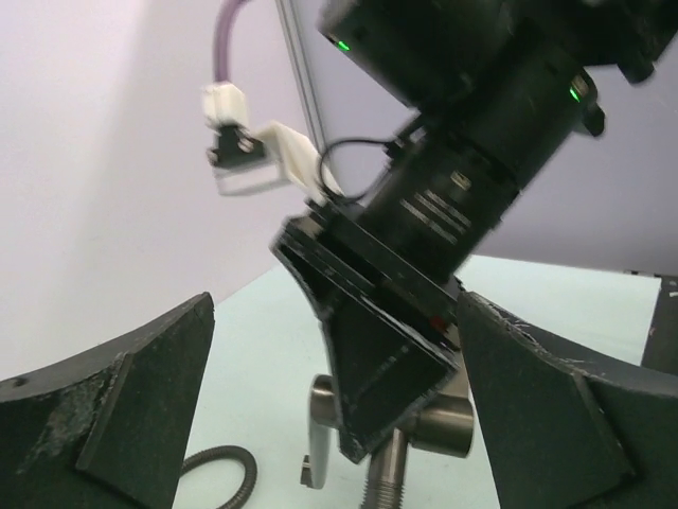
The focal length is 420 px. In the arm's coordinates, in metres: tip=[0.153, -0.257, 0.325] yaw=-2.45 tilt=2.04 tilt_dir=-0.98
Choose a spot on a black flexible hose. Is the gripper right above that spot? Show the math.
Black flexible hose: pixel (241, 455)
Going straight down, the gripper lands: below the picture
Error right in the picture ≈ -0.185 m
Error up in the picture ≈ 0.226 m
Picture right, in the arm's axes = (cos(yaw), sin(yaw)) = (cos(-2.45), sin(-2.45)) = (-0.770, -0.638)
Picture up, in the arm's axes = (-sin(yaw), cos(yaw)) = (0.638, -0.770)
Move = error right * picture right + error up * picture up = -0.185 * (-0.770, -0.638) + 0.226 * (0.638, -0.770) = (0.287, -0.056) m
Target = tip + move = (0.153, -0.257) + (0.287, -0.056) = (0.440, -0.313) m
Distance to move = sqrt(0.287^2 + (-0.056)^2) = 0.292 m
Lined up (within 0.02 m)? 0.292 >= 0.02, so no
